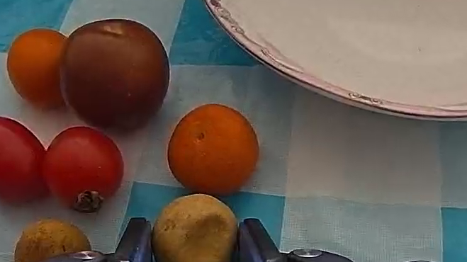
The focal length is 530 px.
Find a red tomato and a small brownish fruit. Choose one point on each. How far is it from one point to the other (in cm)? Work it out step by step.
Red tomato: pixel (83, 166), depth ≈ 17.2 cm
Small brownish fruit: pixel (115, 64), depth ≈ 18.3 cm
Difference in the image plane ≈ 3.6 cm
Depth difference = 18.3 - 17.2 = 1.1 cm
Distance = sqrt(difference in the image plane^2 + depth difference^2) = sqrt(3.6^2 + 1.1^2) = 3.8 cm
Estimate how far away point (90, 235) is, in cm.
18.0
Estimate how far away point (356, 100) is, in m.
0.157
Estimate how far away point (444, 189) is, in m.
0.171
